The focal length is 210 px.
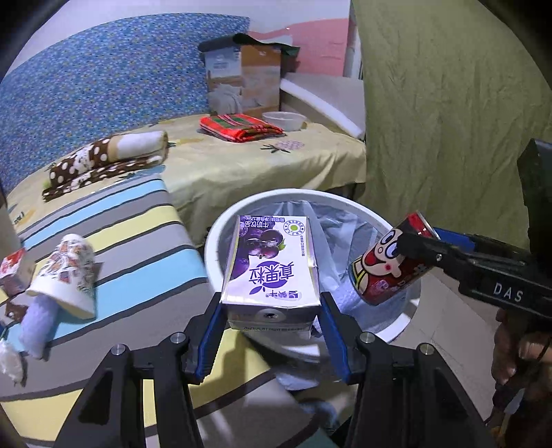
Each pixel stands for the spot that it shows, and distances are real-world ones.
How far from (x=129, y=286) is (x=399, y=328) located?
0.25 meters

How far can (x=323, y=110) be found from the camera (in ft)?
3.10

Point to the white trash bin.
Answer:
(220, 234)

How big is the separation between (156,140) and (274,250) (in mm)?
637

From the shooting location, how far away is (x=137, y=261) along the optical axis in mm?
191

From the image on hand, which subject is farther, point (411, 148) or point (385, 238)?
point (411, 148)

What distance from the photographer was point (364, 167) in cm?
83.6

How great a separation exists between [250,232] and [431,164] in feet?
3.09

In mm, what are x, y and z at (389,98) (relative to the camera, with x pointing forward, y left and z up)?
(667, -504, 625)

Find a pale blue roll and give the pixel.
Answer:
(36, 326)

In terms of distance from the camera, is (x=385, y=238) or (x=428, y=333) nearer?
(x=385, y=238)

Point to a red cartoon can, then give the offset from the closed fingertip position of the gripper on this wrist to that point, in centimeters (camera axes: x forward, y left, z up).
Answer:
(390,265), offset (1.6, -9.0, 1.6)

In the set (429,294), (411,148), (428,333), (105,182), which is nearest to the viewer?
(105,182)

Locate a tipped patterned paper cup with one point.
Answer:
(67,272)

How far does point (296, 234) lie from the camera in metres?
0.13

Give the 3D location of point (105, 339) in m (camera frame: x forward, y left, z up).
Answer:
(0.122, 0.142, -0.083)

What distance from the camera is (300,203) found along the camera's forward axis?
30.9cm

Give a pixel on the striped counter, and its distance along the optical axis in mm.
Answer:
(137, 241), 213 mm

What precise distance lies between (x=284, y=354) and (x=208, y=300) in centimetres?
7.6

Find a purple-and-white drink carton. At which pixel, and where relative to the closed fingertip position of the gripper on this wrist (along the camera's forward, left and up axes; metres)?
[271,261], offset (-0.013, 0.001, 0.024)

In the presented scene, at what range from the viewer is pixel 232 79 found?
0.89 meters

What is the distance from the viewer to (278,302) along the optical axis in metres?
0.10

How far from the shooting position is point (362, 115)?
0.80 metres
